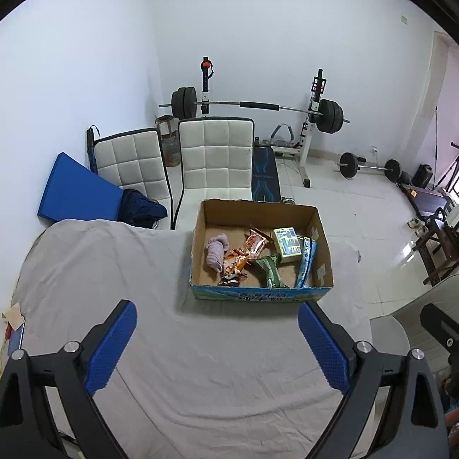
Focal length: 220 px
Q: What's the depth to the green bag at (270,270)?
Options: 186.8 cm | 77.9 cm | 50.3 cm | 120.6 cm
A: 50.3 cm
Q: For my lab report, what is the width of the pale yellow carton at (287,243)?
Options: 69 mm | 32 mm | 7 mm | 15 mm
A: 69 mm
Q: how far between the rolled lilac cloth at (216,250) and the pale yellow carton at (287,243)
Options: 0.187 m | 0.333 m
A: 0.187 m
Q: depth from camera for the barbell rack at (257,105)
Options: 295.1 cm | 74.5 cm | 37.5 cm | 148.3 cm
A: 148.3 cm
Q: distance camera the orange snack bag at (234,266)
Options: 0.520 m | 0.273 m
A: 0.520 m
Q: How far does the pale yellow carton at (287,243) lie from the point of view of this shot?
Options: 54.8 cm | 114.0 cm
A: 54.8 cm
